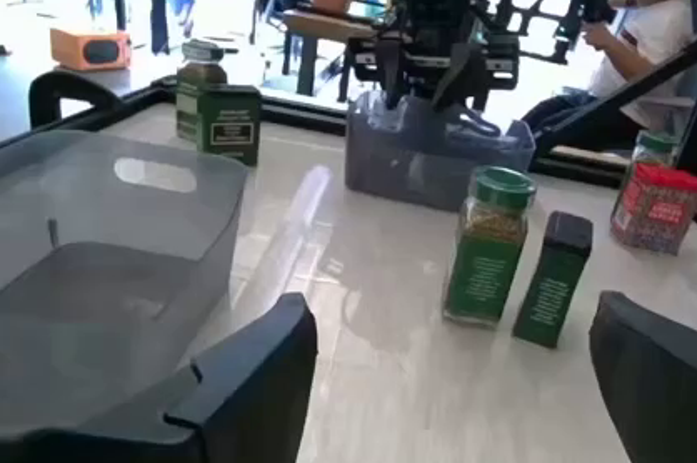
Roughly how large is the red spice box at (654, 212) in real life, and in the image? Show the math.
Real size ≈ 9.8 cm
Edges: (640, 247), (673, 170)
Apparent size = √((673 − 640)² + (247 − 170)²) = 84 px
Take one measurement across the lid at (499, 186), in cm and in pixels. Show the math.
Real size ≈ 4.4 cm
Edges: (472, 177), (532, 197)
Apparent size = √((532 − 472)² + (197 − 177)²) = 63 px
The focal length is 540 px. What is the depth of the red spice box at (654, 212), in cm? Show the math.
Distance from the camera = focal length × real size ÷ apparent size = 540 × 9.8 ÷ 84 = 63.0 cm
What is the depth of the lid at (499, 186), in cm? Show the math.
Distance from the camera = focal length × real size ÷ apparent size = 540 × 4.4 ÷ 63 = 37.7 cm
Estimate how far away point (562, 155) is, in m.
0.95
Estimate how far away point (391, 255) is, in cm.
49.0
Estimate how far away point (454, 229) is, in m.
0.57
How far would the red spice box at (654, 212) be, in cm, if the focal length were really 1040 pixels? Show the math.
Distance from the camera = focal length × real size ÷ apparent size = 1040 × 9.8 ÷ 84 = 121.3 cm
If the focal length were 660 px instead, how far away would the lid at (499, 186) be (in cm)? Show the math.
Distance from the camera = focal length × real size ÷ apparent size = 660 × 4.4 ÷ 63 = 46.1 cm
